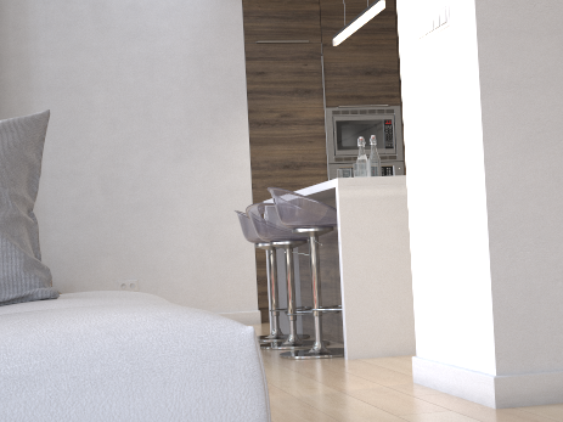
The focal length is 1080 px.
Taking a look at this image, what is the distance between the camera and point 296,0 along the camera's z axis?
8.19 m

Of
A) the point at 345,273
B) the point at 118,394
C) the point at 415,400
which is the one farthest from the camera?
the point at 345,273

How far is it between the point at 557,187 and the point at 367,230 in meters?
1.76

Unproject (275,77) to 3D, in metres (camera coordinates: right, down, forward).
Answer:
(-0.04, -1.00, 8.13)

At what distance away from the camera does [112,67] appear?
788 cm

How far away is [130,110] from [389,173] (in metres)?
2.02

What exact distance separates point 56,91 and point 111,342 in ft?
21.3

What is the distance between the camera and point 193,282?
7.93 metres

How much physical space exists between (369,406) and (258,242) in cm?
299

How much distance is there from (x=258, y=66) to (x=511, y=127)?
16.1 ft

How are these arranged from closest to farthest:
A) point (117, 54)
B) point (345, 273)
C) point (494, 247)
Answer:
1. point (494, 247)
2. point (345, 273)
3. point (117, 54)

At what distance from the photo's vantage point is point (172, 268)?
7.90m

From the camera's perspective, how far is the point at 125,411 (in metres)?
1.50

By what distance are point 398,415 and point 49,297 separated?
4.76 feet

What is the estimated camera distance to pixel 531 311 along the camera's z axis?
3.32m

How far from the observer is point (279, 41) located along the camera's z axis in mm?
8135

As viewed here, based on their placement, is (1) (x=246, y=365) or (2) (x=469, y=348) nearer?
(1) (x=246, y=365)

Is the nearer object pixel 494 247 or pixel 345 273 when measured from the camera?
pixel 494 247

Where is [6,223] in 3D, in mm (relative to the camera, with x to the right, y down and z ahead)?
(-549, 25, 2170)

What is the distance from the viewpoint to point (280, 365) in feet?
16.1

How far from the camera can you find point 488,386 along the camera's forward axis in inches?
131

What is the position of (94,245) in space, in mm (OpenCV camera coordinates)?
(-1346, 246, 7795)

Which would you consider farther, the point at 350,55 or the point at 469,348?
the point at 350,55
